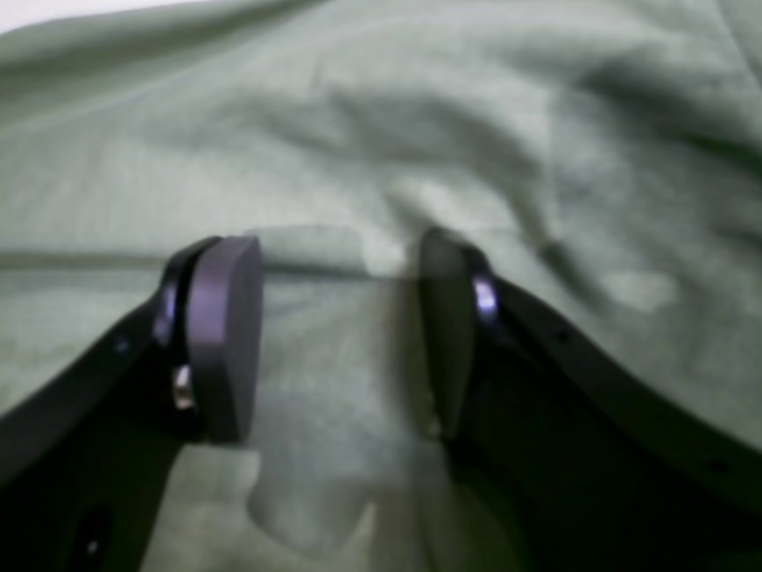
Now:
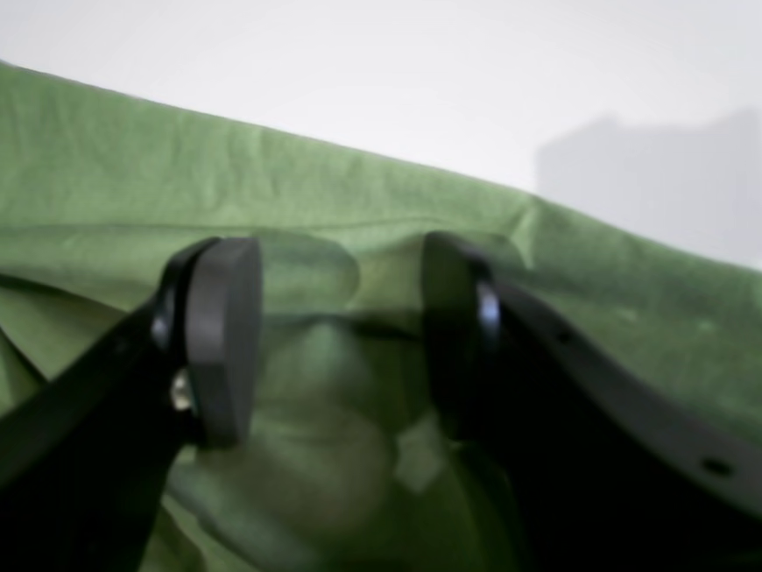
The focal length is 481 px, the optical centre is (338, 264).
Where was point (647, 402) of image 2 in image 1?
on the gripper
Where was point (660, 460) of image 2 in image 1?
on the gripper
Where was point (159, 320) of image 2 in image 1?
on the gripper
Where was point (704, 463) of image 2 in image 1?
on the gripper
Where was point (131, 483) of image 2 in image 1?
on the gripper
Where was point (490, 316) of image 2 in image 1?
on the gripper
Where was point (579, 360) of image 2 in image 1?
on the gripper
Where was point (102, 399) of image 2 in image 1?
on the gripper
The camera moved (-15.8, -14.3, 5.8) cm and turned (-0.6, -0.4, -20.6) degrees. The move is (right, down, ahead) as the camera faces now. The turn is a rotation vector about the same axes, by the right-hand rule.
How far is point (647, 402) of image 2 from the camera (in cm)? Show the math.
Same point in image 1: it moves with the camera, so can't triangulate
Depth ≈ 6.2 cm
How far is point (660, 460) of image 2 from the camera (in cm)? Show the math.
Same point in image 1: it moves with the camera, so can't triangulate
Depth ≈ 5.2 cm
